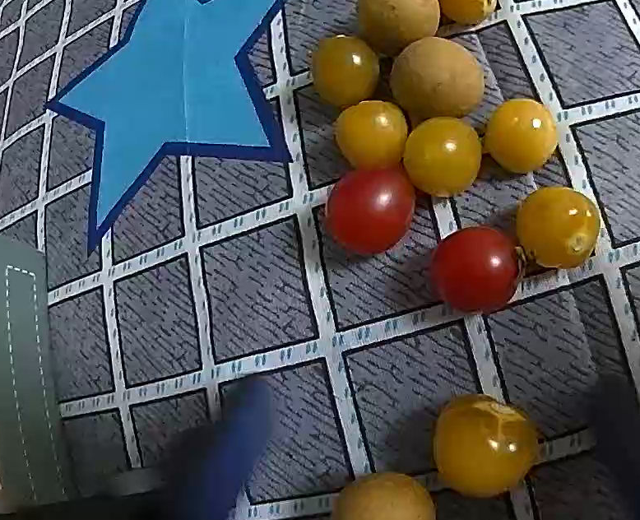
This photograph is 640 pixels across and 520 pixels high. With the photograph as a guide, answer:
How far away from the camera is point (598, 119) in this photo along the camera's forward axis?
126 millimetres

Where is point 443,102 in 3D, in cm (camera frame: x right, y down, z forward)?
(3.2, -4.2, 12.7)

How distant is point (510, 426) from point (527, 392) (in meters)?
0.019

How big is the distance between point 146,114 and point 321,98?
7.4 cm

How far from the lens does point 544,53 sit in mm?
136

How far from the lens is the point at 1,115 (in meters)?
0.228

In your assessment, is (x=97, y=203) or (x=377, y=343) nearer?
(x=377, y=343)

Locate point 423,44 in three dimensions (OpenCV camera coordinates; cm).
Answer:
(2.6, -5.9, 12.8)

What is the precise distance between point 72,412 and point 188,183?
0.095 m

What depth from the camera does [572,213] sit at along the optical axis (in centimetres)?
11.0

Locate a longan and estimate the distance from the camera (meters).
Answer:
[382, 519], 0.108 meters

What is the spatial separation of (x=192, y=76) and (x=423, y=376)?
0.444ft

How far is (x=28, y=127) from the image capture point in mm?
214

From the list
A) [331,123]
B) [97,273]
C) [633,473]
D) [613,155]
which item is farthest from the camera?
[97,273]

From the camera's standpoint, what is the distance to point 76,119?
0.658ft

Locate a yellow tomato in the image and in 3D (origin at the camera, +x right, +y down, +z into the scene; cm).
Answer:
(484,443), at (3.5, 4.2, 10.4)

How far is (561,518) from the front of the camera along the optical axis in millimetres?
109

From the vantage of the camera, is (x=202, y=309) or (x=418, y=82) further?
(x=202, y=309)

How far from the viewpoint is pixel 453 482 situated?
11.0 centimetres
